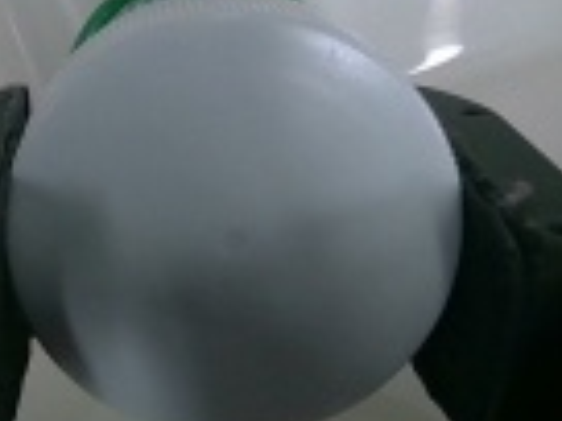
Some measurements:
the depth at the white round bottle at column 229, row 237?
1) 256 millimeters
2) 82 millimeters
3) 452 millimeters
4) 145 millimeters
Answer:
2
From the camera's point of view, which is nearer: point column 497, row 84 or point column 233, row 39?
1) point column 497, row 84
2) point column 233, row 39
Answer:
2
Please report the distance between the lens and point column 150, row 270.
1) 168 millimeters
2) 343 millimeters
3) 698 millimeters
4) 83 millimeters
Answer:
4
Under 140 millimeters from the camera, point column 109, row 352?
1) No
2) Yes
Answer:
2
